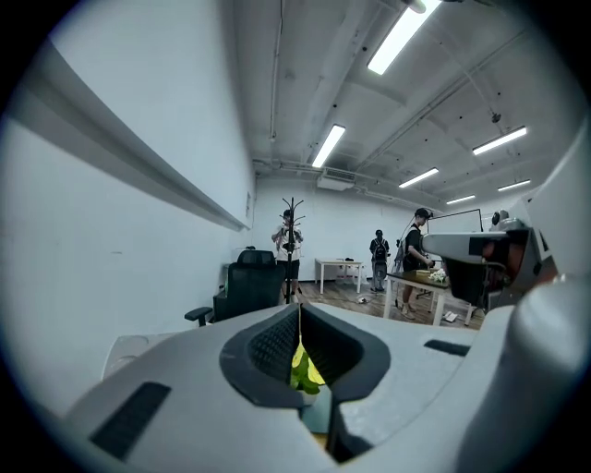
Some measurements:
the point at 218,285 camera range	1822 mm
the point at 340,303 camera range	2576 mm
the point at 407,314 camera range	1862 mm
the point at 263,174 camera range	3896 mm
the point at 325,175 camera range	3561 mm
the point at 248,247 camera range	3551 mm
